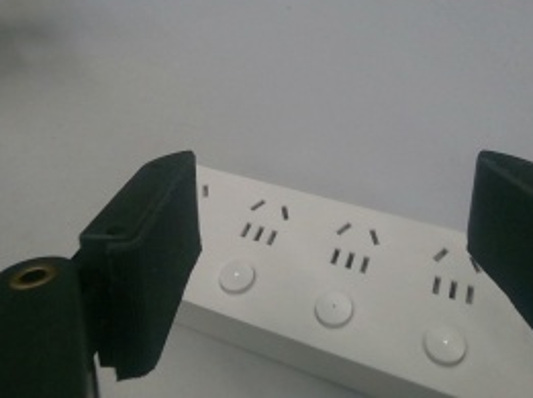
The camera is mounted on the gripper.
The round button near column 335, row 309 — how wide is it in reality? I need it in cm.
1.4 cm

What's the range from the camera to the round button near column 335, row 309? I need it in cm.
17.2 cm

